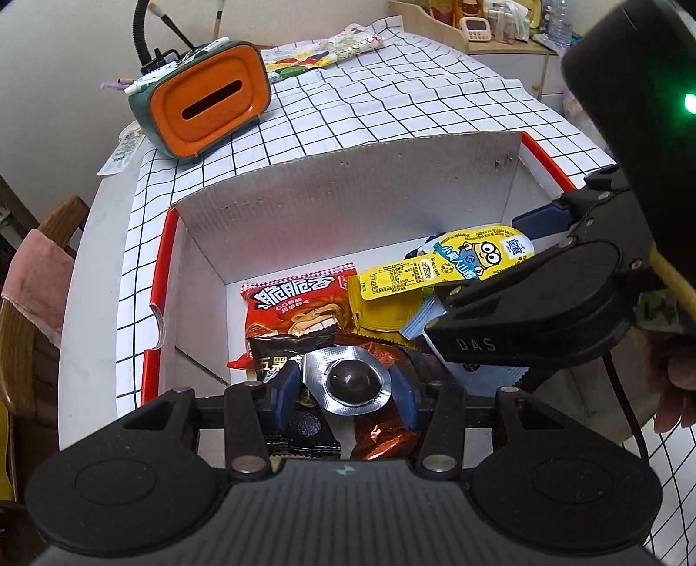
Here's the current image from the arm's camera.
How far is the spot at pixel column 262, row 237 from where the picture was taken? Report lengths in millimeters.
256 mm
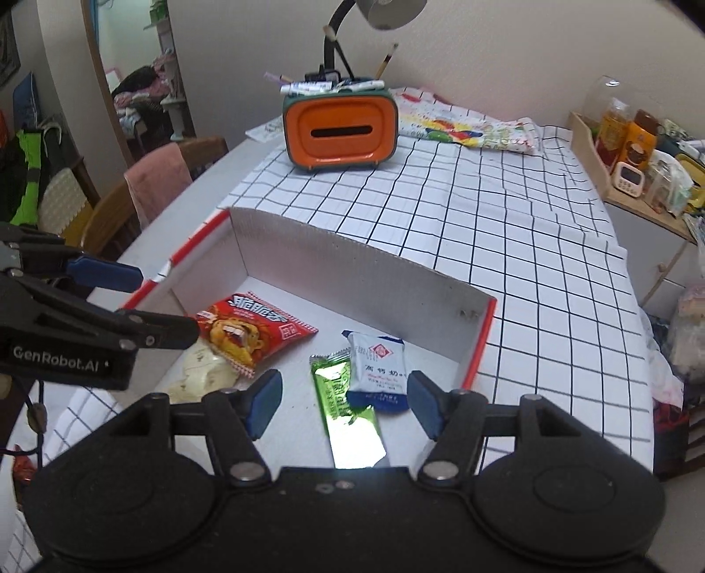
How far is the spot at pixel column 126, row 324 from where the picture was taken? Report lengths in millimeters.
113 mm
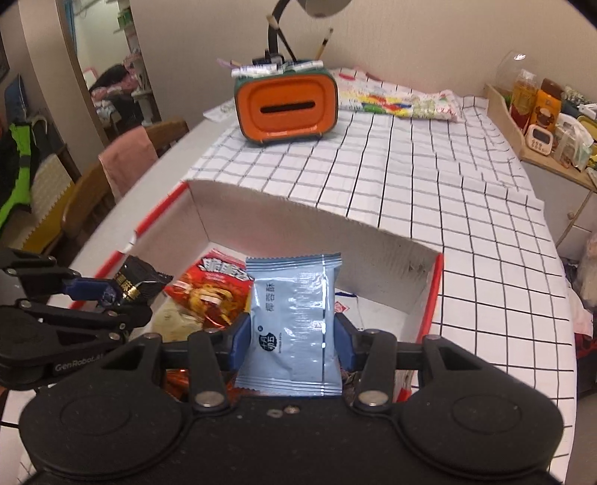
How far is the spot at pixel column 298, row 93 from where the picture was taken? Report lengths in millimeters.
442 mm
